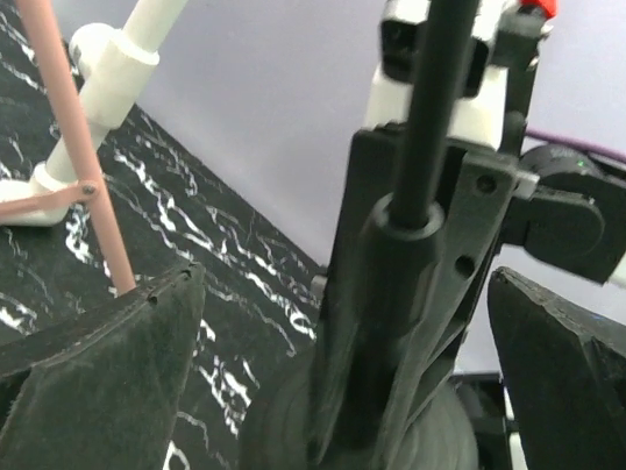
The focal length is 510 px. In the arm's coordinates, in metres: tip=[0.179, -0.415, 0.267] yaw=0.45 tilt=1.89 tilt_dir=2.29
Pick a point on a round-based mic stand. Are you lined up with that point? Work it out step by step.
Round-based mic stand: at (355, 426)
Going straight down, the gripper lands: below the image
Offset right in the image ≈ 0.043 m
Offset up in the image ≈ 0.002 m
Image right, in the arm's axes = (cos(yaw), sin(yaw)) = (cos(0.45), sin(0.45)) = (0.900, 0.435)
Image up, in the arm's axes = (-sin(yaw), cos(yaw)) = (-0.435, 0.900)
Move = offset right · image right + offset up · image up = 0.043 · (0.900, 0.435) + 0.002 · (-0.435, 0.900) = (0.038, 0.021) m
New position = tip + move = (0.179, -0.415) + (0.038, 0.021) = (0.217, -0.394) m
Distance to move = √(0.038² + 0.021²) = 0.043 m
Lined up (within 0.02 m)? 0.043 ≥ 0.02, so no
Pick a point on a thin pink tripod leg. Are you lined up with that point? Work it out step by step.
Thin pink tripod leg: at (78, 141)
Going straight down, the gripper lands: below the image
Offset right in the image ≈ -0.112 m
Offset up in the image ≈ 0.126 m
Image right, in the arm's axes = (cos(yaw), sin(yaw)) = (cos(0.45), sin(0.45)) = (0.900, 0.435)
Image up, in the arm's axes = (-sin(yaw), cos(yaw)) = (-0.435, 0.900)
Move = offset right · image right + offset up · image up = -0.112 · (0.900, 0.435) + 0.126 · (-0.435, 0.900) = (-0.156, 0.065) m
New position = tip + move = (0.179, -0.415) + (-0.156, 0.065) = (0.023, -0.350) m
Distance to move = √((-0.156)² + 0.065²) = 0.169 m
Lined up (within 0.02 m)? 0.169 ≥ 0.02, so no
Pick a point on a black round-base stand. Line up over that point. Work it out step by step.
Black round-base stand: at (434, 464)
Going straight down, the gripper lands: below the image
Offset right in the image ≈ 0.100 m
Offset up in the image ≈ 0.023 m
Image right, in the arm's axes = (cos(yaw), sin(yaw)) = (cos(0.45), sin(0.45)) = (0.900, 0.435)
Image up, in the arm's axes = (-sin(yaw), cos(yaw)) = (-0.435, 0.900)
Move = offset right · image right + offset up · image up = 0.100 · (0.900, 0.435) + 0.023 · (-0.435, 0.900) = (0.080, 0.064) m
New position = tip + move = (0.179, -0.415) + (0.080, 0.064) = (0.259, -0.351) m
Distance to move = √(0.080² + 0.064²) = 0.102 m
Lined up before the move (within 0.02 m)? 0.102 ≥ 0.02, so no
